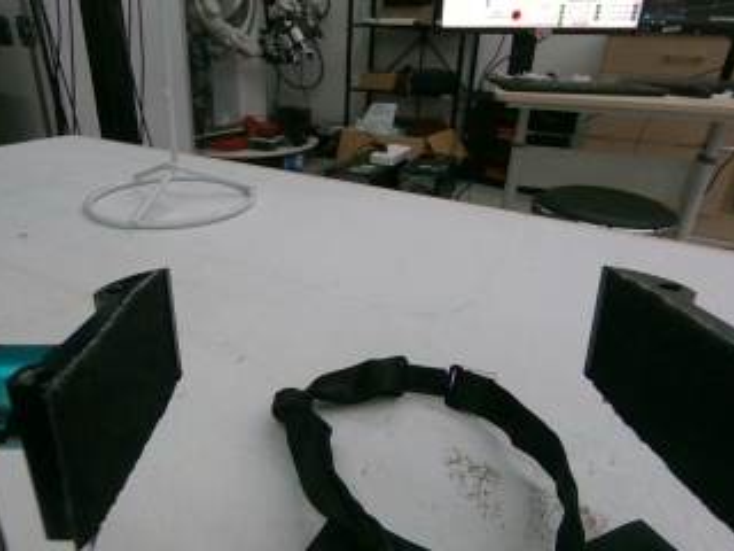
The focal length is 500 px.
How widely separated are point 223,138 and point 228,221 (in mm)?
2902

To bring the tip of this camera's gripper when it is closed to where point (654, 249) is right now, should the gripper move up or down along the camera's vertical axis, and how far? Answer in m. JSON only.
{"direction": "up", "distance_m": 0.025}

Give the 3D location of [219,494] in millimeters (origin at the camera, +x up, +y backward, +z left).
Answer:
(-69, -153, 47)

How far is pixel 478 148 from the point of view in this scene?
112.77 inches

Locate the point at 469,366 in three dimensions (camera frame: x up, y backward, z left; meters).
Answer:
(-0.040, -0.224, -0.044)

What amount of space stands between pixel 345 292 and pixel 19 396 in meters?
0.226

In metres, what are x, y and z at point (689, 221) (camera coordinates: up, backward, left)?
(0.175, -1.686, -1.037)

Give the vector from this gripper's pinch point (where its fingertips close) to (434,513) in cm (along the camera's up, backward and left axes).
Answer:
(-6.6, -4.1, -2.0)

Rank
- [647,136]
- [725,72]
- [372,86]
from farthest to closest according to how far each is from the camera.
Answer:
[372,86] → [647,136] → [725,72]

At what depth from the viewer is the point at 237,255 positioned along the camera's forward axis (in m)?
0.317

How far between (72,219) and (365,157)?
1586mm

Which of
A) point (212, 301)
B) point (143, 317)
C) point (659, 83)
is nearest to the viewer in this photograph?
point (143, 317)

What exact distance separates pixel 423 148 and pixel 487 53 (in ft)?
2.991

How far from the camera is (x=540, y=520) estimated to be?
6.12 inches

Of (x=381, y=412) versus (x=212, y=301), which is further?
(x=212, y=301)

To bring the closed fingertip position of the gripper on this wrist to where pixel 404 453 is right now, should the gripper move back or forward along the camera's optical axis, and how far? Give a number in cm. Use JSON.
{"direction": "forward", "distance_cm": 6.3}

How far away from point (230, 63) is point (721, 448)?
338.0cm

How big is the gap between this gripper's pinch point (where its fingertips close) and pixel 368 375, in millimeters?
88

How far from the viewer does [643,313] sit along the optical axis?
8.9cm

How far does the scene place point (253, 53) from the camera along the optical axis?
9.526ft

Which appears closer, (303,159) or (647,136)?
(647,136)

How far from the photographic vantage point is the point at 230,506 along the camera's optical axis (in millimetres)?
150

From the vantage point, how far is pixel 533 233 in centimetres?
38.1

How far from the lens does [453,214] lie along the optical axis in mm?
413

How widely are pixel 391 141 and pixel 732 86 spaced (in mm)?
1478

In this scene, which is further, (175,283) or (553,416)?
(175,283)

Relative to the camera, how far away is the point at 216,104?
10.481 ft
